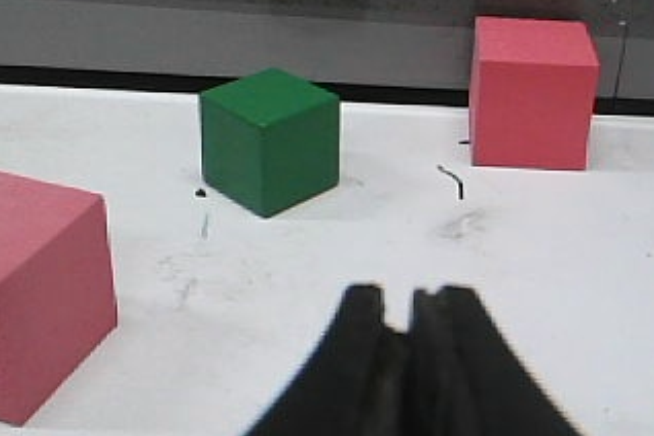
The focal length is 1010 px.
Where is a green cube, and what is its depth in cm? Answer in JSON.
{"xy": [270, 128], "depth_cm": 44.9}
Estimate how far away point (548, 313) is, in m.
0.415
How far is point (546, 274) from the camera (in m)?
0.440
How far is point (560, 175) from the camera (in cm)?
51.7
